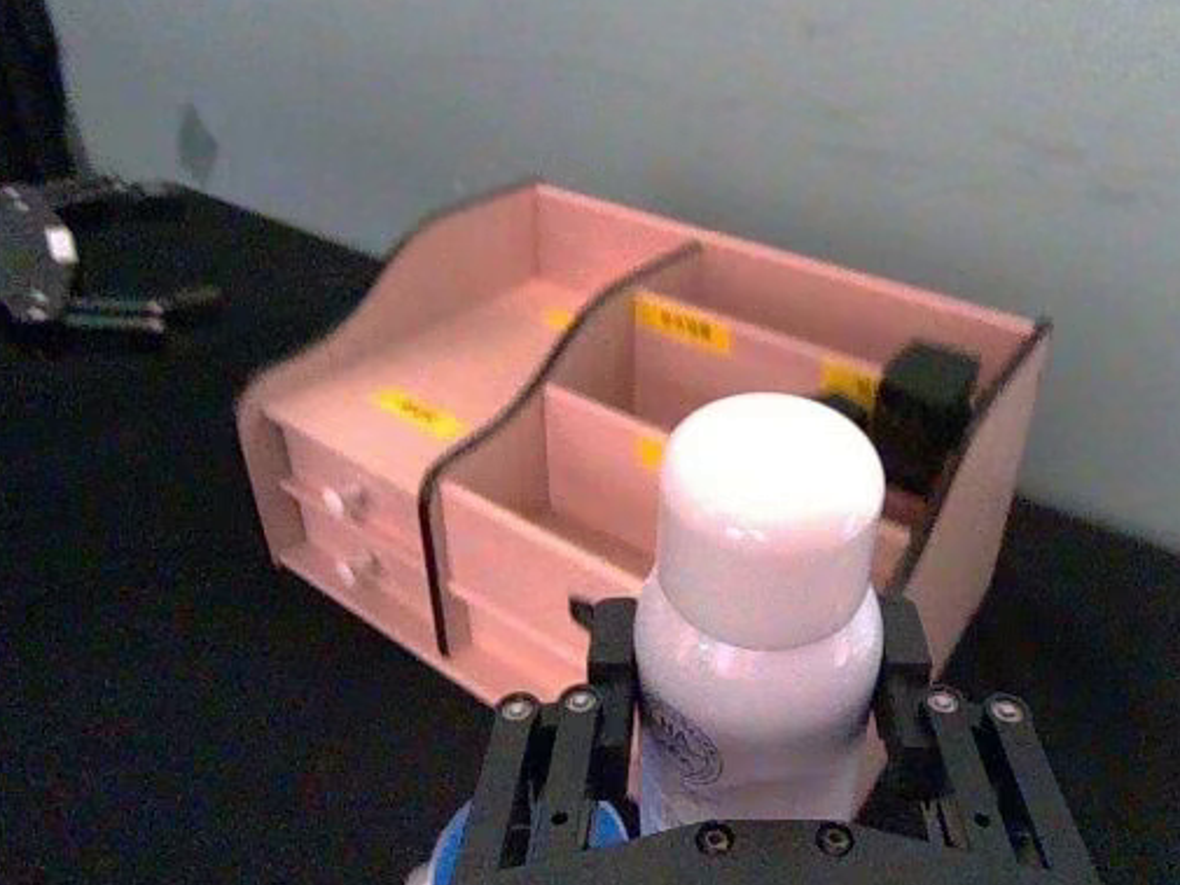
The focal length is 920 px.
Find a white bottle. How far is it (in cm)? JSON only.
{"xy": [755, 622], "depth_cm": 13.2}
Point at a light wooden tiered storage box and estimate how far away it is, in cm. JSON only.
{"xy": [454, 454], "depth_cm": 34.2}
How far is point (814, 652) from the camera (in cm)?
13.7
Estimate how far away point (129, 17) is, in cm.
80.5
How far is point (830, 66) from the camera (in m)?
0.472
